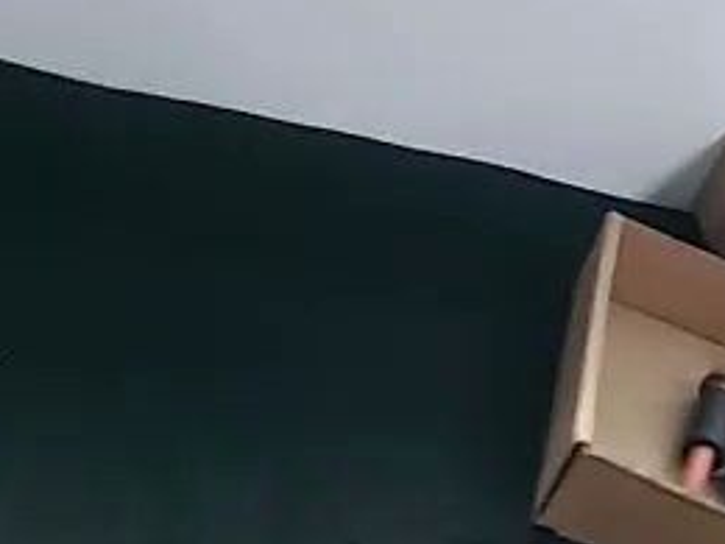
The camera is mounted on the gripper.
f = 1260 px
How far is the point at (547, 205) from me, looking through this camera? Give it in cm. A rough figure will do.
59 cm

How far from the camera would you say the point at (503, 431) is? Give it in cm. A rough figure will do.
46 cm

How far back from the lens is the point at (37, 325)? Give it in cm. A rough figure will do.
41 cm

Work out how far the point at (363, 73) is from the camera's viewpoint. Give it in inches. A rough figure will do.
22 in

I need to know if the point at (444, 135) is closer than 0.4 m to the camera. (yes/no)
no

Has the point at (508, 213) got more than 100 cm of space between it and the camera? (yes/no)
no

